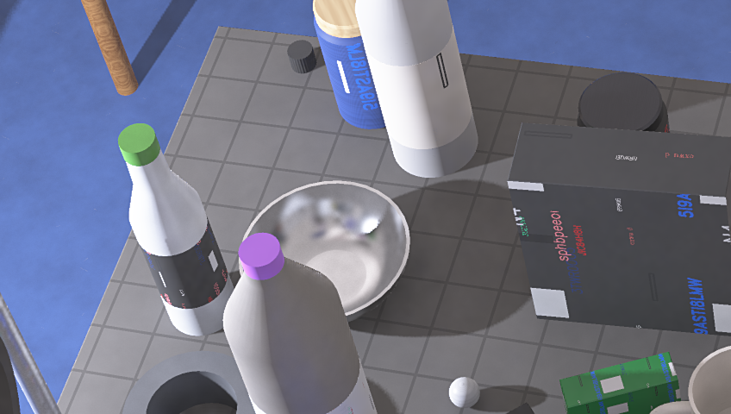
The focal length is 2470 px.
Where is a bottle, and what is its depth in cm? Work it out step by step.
Position in the image: (175, 236)
Edge pixels: (139, 242), (206, 214)
Size in pixels = √((206 − 139)² + (242 − 214)²) = 73 px
Physical size ≈ 5.9 cm
Depth = focal length × physical size / size in pixels = 2470 × 5.9 / 73 = 199.6 cm
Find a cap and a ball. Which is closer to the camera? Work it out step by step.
Cap: pixel (302, 56), depth ≈ 224.5 cm
Ball: pixel (464, 392), depth ≈ 198.8 cm
Depths: 198.8 < 224.5
Closer to the camera: ball
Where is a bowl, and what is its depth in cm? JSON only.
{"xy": [341, 239], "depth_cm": 212.8}
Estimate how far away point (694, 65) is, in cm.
296.7
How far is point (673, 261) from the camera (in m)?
1.94
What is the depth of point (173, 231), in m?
1.99
